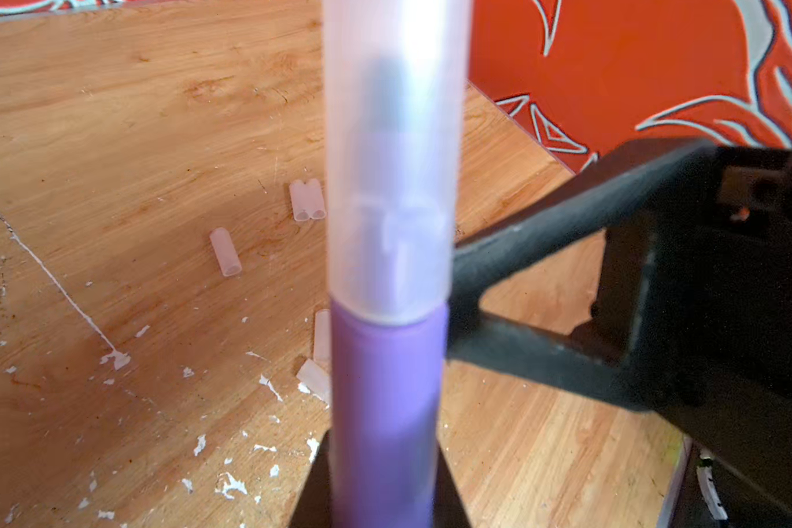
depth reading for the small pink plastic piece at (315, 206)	14.5 in
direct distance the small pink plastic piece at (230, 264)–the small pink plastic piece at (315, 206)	3.7 in
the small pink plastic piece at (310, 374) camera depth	11.4 in
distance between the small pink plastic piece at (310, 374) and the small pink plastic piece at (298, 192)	6.3 in
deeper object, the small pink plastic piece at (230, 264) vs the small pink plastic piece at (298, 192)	the small pink plastic piece at (298, 192)
